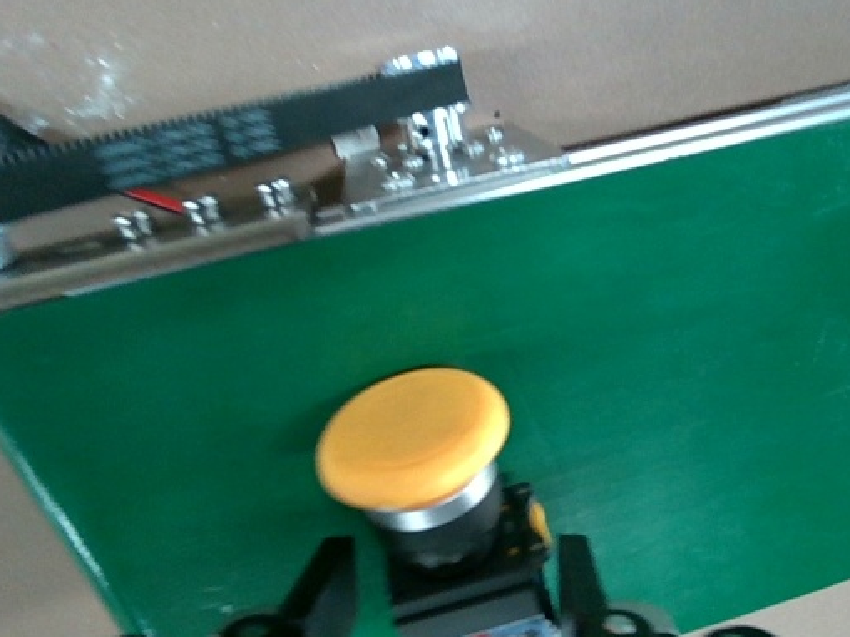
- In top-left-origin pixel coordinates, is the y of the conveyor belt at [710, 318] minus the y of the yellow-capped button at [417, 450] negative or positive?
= negative
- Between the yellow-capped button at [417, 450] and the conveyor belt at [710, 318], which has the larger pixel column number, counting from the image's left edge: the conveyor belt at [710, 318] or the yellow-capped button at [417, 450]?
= the conveyor belt
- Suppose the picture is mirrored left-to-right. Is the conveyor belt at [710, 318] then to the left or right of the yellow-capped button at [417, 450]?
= left
